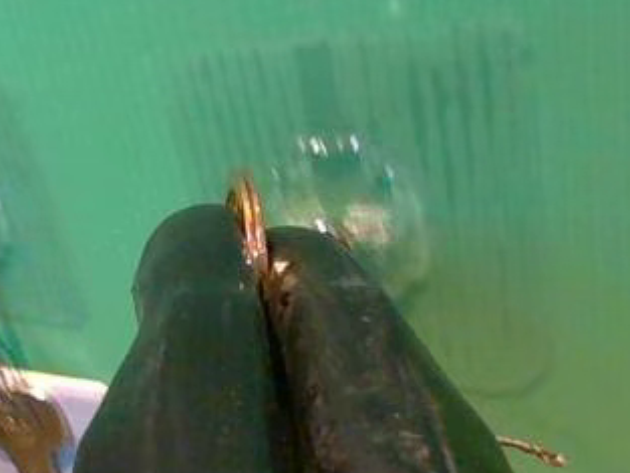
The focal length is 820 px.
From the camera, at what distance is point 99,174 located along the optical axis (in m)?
0.139

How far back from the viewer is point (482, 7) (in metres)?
0.104

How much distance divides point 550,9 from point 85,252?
0.092 metres

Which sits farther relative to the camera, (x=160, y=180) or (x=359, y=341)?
(x=160, y=180)

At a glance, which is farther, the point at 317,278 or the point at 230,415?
the point at 317,278

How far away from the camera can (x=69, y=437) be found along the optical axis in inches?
6.96

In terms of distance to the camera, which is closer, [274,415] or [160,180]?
[274,415]

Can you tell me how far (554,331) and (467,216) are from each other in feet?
0.069

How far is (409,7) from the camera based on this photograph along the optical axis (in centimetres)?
10.7

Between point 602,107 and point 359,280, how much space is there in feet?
0.136

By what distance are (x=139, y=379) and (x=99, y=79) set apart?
0.076 metres

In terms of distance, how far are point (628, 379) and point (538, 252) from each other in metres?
0.022

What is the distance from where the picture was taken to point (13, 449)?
185 millimetres

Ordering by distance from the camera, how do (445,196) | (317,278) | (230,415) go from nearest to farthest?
(230,415), (317,278), (445,196)

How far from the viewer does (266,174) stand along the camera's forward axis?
0.131 meters

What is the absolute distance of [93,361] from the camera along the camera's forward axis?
0.165 meters

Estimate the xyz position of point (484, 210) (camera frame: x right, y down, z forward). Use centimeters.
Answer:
(2.3, -0.4, 11.9)

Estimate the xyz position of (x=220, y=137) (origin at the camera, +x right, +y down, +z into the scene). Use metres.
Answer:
(-0.015, -0.016, 0.129)

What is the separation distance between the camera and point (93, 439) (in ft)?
0.210

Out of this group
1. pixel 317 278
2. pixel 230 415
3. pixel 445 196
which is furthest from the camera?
pixel 445 196

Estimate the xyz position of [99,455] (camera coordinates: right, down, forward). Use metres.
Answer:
(-0.017, 0.017, 0.062)

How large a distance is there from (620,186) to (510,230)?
0.053 feet

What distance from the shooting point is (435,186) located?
120 mm
